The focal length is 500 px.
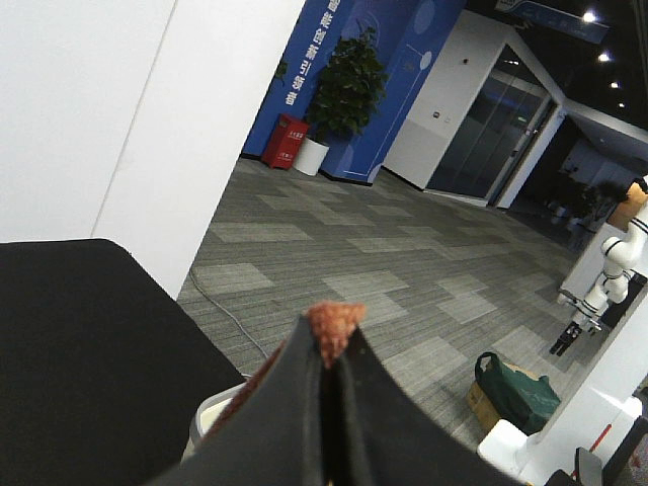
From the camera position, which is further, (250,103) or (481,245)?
(481,245)

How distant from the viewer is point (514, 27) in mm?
6611

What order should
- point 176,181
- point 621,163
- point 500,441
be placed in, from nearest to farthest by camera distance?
point 176,181
point 500,441
point 621,163

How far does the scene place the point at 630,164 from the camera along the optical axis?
7.222m

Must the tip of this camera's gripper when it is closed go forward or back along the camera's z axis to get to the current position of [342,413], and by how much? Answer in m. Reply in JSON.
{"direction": "back", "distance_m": 0.040}

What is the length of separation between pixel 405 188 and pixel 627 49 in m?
3.195

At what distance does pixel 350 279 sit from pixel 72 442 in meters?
2.973

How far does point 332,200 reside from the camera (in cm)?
523.2

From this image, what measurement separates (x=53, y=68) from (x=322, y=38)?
4458mm

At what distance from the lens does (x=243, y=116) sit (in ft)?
4.552

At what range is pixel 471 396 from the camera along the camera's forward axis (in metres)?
2.769

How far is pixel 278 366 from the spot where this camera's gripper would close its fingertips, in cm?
3.1

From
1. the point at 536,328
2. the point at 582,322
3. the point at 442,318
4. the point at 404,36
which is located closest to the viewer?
the point at 582,322

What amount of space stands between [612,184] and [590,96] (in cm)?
131.6

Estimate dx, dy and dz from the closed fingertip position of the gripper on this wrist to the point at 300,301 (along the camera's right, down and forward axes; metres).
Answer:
(-0.132, 0.451, 2.866)

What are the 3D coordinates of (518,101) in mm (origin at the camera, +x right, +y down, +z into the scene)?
(2914, -1762, 7460)

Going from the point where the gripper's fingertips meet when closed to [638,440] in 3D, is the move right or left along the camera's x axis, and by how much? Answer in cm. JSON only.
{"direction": "right", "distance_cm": 90.9}

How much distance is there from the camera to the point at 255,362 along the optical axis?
2.283m

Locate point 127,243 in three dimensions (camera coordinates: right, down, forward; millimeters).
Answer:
(-505, 59, 1300)

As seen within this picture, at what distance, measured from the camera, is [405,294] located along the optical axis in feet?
12.478

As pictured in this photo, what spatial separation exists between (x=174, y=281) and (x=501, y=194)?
7.399 meters

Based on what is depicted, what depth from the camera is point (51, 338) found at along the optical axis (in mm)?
829

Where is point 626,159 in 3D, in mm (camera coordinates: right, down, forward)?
(4362, -878, 7243)

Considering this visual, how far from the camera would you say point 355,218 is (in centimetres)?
504.5

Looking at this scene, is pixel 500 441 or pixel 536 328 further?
pixel 536 328

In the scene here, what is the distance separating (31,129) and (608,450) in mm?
2016

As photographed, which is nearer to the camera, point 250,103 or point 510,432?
point 250,103
